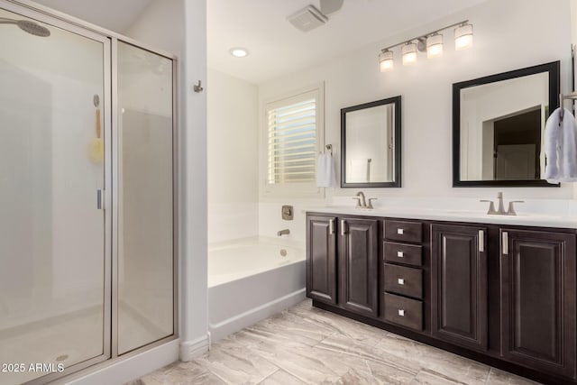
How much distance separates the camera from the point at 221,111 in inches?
132

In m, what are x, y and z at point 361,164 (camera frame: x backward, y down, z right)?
(-2.82, -0.27, 0.70)

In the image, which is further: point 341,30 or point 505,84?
point 341,30

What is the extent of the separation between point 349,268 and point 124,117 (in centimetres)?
192

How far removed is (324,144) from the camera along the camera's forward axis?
3129mm

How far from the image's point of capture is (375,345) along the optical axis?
6.61ft

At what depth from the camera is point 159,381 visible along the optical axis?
164 cm

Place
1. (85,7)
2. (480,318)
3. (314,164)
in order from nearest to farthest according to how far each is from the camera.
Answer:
1. (480,318)
2. (85,7)
3. (314,164)

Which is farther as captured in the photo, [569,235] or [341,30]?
[341,30]

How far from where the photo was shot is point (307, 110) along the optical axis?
3.28 metres

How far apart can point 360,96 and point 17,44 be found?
2475 millimetres

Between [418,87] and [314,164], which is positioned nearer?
[418,87]

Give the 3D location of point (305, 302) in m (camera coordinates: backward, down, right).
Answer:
(-2.78, 1.05, 0.16)

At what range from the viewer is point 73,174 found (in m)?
1.59

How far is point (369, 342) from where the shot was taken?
6.77 ft

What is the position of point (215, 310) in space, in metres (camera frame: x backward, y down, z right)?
(-2.10, 0.85, -0.53)

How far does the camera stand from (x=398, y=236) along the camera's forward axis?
2.10 metres

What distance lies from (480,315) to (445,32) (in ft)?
6.88

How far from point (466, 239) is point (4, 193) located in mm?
2526

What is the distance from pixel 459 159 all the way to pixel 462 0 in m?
1.15

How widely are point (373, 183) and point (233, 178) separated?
1635 mm

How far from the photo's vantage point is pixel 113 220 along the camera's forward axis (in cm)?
167

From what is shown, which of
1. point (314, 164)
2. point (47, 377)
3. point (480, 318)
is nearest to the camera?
point (47, 377)
